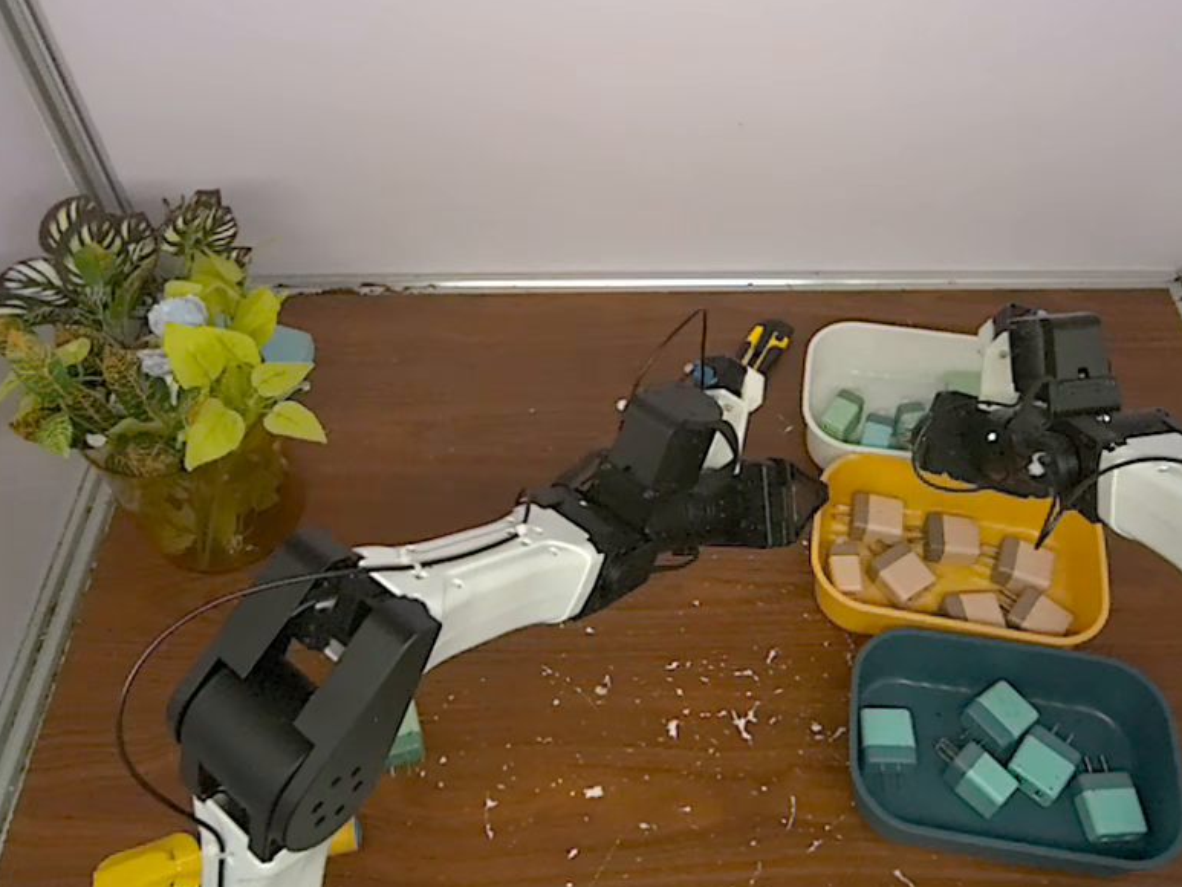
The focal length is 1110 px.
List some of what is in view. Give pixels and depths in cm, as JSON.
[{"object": "teal plug", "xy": [983, 783], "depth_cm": 83.7}, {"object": "artificial plant in amber vase", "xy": [167, 372], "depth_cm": 82.1}]
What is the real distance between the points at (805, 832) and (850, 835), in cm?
3.5
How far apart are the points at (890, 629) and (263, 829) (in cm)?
56.0
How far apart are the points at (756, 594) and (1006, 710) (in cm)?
22.6
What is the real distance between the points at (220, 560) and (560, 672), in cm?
33.1
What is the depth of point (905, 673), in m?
0.927
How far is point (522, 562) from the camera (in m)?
0.633
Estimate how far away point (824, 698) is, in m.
0.927
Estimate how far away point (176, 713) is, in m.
0.532
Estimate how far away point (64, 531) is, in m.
1.097
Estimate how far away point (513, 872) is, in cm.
84.6
